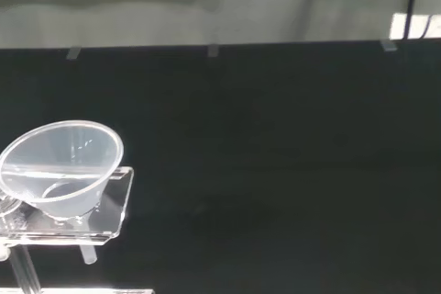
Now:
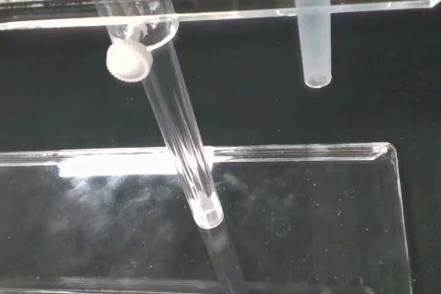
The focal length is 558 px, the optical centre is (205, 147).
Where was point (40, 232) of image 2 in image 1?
out of view
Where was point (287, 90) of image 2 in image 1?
[106, 255]
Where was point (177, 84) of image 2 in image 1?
[26, 258]
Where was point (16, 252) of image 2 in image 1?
out of view
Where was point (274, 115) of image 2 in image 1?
[96, 270]
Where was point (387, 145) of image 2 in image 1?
[151, 290]
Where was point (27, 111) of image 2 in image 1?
out of view
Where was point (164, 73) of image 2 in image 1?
[19, 254]
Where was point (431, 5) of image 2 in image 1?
[102, 243]
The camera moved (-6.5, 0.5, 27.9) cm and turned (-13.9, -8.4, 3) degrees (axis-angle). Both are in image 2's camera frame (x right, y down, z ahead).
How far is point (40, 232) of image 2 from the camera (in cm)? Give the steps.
In image 1: out of view, so can't triangulate
Depth ≈ 31.6 cm
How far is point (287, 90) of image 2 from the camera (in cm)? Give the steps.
In image 1: (106, 255)
Lens distortion: small
Without the rotation = (106, 255) rotated by (13.9, 8.4, -3) degrees = (192, 120)
Parallax in x = 192 - 287 = -95 px
Pixels from centre = 192 - 205 = -13 px
Depth = (focal length * move right - pixels from centre * move ahead) / parallax = (558 * (-6.5) - (-13) * 27.9) / (-95) = (-3627 - (-362.7)) / (-95) = -3264.3 / (-95) = 34.4 cm
